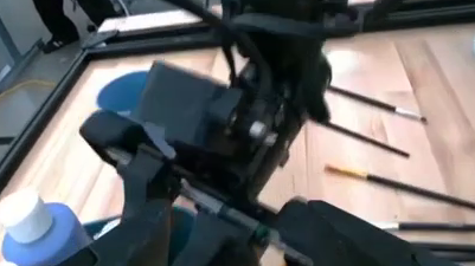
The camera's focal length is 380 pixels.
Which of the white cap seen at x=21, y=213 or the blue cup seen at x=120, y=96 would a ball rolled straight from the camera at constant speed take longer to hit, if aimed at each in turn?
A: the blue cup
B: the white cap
A
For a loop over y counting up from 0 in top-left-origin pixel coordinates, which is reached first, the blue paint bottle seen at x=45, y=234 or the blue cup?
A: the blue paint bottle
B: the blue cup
B
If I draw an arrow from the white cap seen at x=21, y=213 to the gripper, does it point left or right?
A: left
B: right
B
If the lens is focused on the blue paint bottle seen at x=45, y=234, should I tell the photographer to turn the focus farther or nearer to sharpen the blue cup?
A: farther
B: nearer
A
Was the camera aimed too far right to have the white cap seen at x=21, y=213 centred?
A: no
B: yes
B
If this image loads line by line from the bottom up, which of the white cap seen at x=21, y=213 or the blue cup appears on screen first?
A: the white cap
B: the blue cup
A
